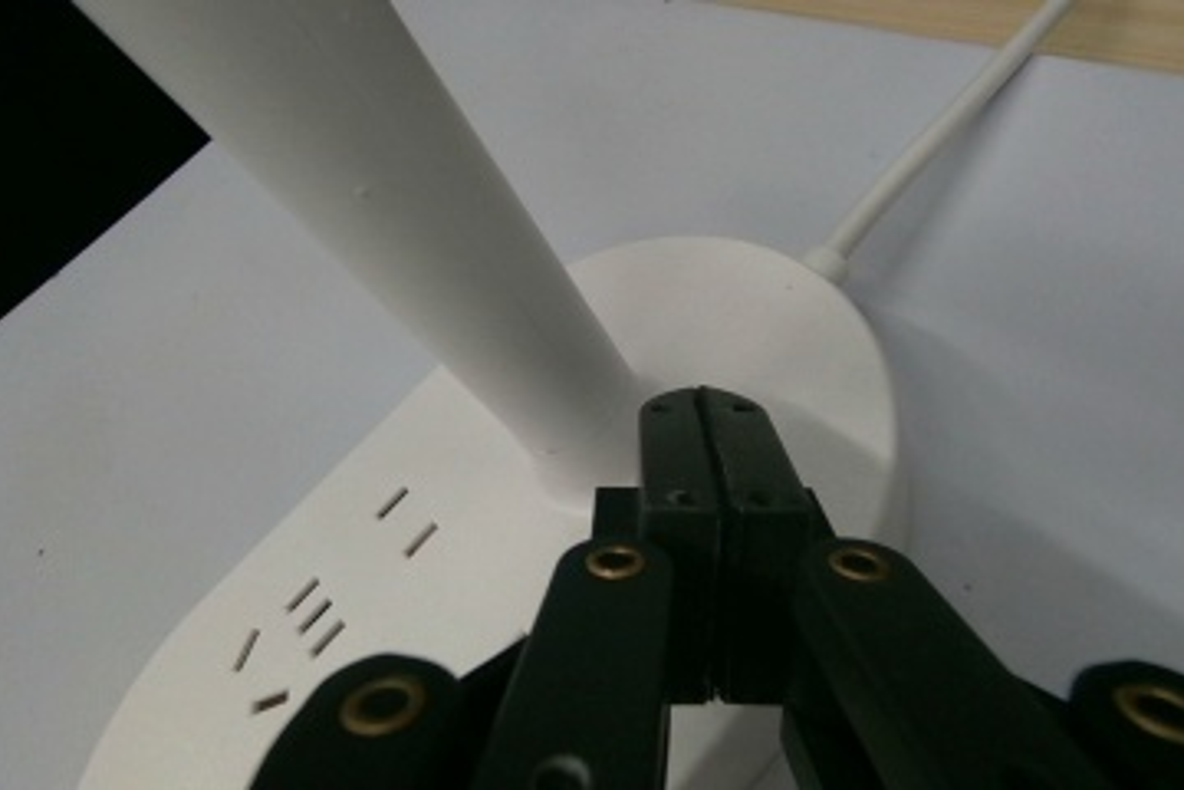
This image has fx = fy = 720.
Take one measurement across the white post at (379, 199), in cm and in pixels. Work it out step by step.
Actual span ≈ 2.1 cm
Opposite edges: (331, 248), (462, 118)
Span in the image = √((462 - 331)² + (248 - 118)²) = 185 px
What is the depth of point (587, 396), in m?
0.109
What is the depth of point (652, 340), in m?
0.139
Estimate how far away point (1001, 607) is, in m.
0.119
